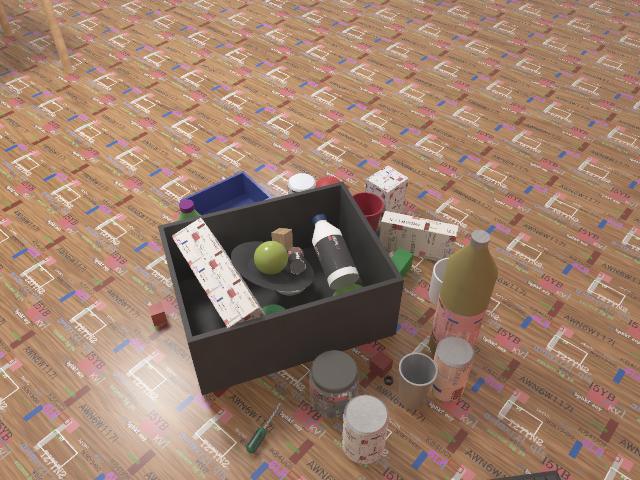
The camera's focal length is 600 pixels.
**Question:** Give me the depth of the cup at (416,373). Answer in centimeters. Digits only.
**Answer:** 109.7

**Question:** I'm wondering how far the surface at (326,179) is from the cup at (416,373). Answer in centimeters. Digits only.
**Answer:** 55.1

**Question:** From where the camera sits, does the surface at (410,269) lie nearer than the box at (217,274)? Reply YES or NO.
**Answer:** NO.

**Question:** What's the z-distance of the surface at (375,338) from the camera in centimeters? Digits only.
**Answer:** 119.7

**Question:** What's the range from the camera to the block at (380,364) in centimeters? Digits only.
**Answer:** 112.8

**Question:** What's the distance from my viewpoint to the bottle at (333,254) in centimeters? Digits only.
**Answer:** 116.4

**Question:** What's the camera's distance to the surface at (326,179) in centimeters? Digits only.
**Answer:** 144.9

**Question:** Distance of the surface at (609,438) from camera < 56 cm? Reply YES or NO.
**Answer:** NO.

